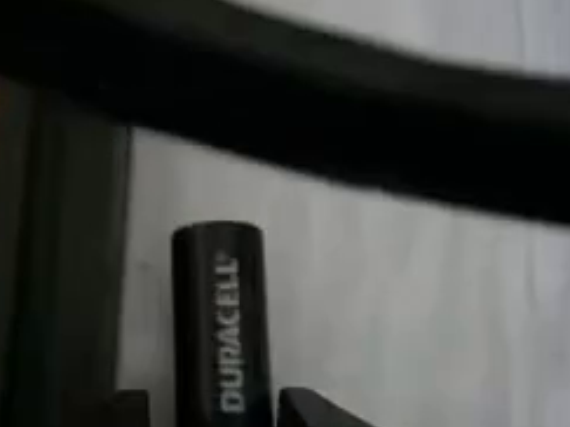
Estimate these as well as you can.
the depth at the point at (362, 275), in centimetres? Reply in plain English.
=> I'd estimate 11.6 centimeters.
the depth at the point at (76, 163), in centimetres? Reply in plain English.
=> I'd estimate 9.8 centimeters.
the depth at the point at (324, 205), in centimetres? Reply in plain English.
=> I'd estimate 11.9 centimeters.
